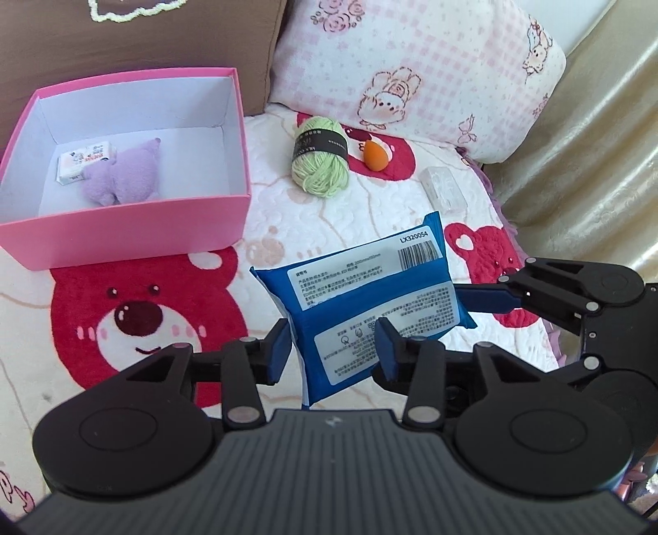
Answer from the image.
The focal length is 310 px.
<question>Point to a purple plush, then give the depth in mm. Answer "unknown" if you can't see it.</question>
<answer>(123, 181), 286 millimeters</answer>
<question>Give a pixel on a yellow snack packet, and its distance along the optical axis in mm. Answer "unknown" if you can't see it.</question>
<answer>unknown</answer>
<question>I'd like to know the distance between the green yarn ball located at (321, 165) and the spot at (284, 234). Answer "unknown" if you can't see it.</question>
<answer>The real-world distance between the green yarn ball located at (321, 165) and the spot at (284, 234) is approximately 99 millimeters.</answer>
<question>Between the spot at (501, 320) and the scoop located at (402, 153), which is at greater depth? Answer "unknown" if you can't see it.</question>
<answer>unknown</answer>
